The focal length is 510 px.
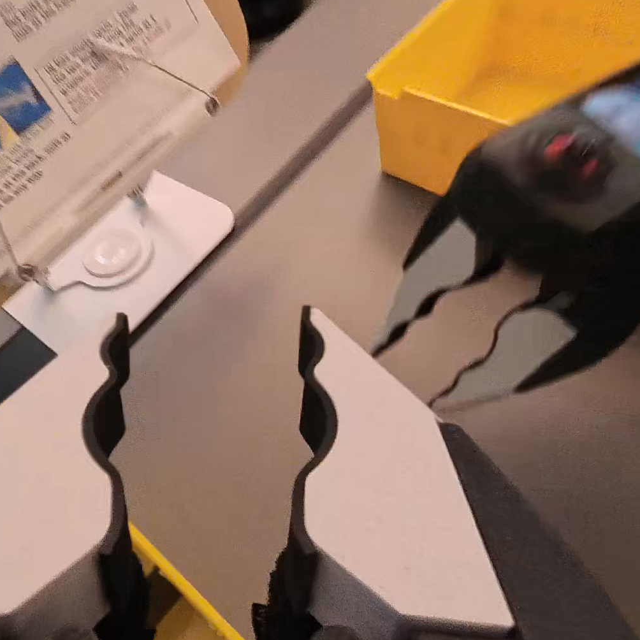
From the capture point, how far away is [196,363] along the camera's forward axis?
0.43 meters

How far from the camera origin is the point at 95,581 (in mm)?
63

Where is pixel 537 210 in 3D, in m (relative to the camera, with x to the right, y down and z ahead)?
(0.056, -0.029, 0.159)

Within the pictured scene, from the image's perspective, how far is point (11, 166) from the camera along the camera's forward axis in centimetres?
30.8

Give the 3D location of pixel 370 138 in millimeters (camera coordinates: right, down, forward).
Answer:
(41, -186, 576)

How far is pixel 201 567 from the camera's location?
340 mm

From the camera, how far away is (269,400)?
1.347 ft

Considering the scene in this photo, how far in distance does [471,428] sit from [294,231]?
24.2 cm

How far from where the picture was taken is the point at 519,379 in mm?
267

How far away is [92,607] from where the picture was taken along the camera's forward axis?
64 millimetres

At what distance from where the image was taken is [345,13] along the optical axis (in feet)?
2.34

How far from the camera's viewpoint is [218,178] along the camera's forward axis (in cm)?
56.2

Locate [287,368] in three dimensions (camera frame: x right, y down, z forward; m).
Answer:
(-0.033, 0.042, 0.427)
